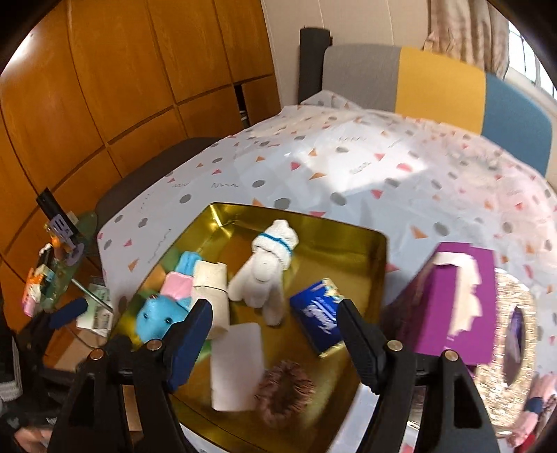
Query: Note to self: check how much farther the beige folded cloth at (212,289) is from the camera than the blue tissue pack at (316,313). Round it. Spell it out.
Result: Four centimetres.
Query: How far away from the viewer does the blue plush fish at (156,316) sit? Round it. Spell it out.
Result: Twenty centimetres.
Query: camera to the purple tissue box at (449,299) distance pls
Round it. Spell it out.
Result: Ten centimetres.
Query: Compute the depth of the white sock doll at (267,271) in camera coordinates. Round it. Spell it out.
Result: Twenty-four centimetres.
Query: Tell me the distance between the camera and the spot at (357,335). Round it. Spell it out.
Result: Eight centimetres.
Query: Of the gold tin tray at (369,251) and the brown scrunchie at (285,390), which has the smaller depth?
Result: The brown scrunchie.
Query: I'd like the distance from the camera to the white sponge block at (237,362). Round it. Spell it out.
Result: Nineteen centimetres.
